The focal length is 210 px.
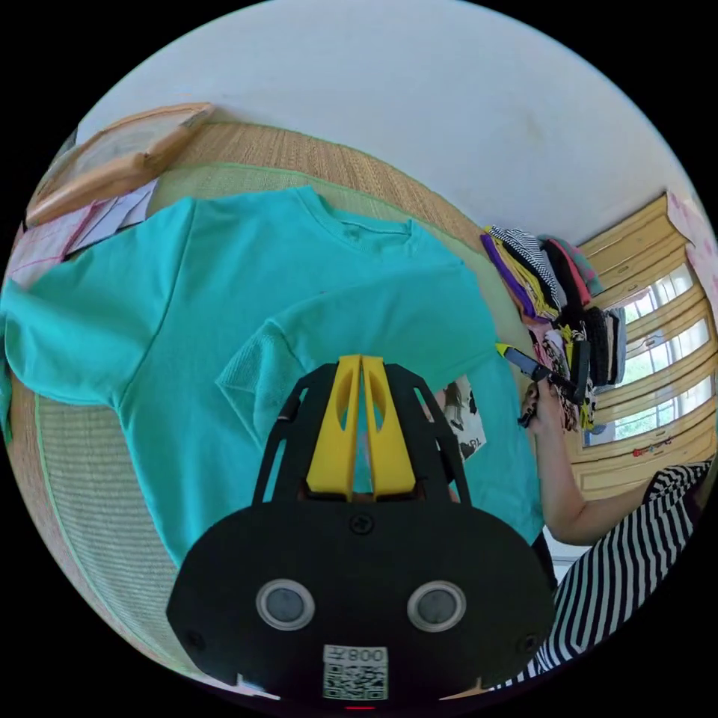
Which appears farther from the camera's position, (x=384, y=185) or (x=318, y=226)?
(x=384, y=185)

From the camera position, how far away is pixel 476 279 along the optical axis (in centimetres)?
59.4

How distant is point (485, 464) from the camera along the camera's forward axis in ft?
1.297

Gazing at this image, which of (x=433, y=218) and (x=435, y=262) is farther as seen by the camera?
(x=433, y=218)

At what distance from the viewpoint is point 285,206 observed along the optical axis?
11.71 inches

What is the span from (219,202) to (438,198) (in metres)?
0.960

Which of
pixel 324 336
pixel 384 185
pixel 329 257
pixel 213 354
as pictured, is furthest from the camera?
pixel 384 185

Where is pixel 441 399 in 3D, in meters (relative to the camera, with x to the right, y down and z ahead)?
(0.148, 0.063, 0.373)

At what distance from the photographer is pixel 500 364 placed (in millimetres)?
549

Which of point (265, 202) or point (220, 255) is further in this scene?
point (265, 202)

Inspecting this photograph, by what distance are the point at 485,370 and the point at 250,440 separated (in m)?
0.526

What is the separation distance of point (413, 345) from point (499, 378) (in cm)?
35.8

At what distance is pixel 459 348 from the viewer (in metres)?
0.426

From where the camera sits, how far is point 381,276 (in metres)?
0.366

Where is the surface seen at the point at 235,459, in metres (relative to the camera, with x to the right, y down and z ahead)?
(-0.137, 0.102, 0.191)

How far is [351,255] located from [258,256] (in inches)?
6.50

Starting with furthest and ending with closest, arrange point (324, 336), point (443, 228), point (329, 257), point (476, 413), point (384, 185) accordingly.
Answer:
point (443, 228) → point (384, 185) → point (476, 413) → point (329, 257) → point (324, 336)

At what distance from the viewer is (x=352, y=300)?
0.316 m

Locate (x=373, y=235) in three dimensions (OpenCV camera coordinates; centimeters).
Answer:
(2.4, -28.3, 40.6)

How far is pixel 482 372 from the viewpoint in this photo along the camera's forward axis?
1.570 ft

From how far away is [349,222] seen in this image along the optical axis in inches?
14.73

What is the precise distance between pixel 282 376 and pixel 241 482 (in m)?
0.127

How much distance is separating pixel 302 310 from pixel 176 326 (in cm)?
15.5
